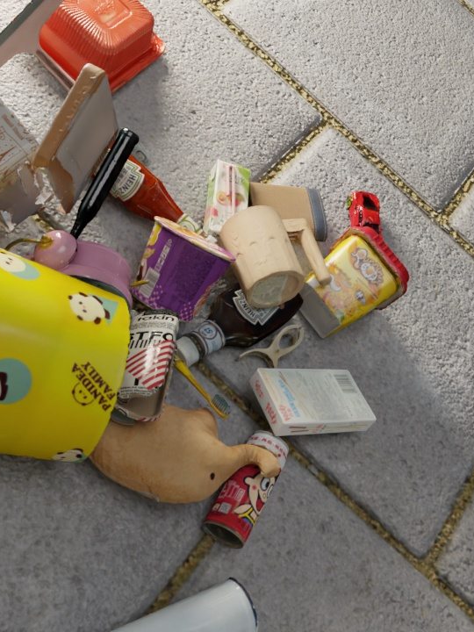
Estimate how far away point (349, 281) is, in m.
1.04
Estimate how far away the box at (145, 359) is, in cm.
89.5
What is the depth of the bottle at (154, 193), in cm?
104.9
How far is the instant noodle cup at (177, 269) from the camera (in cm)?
98.5
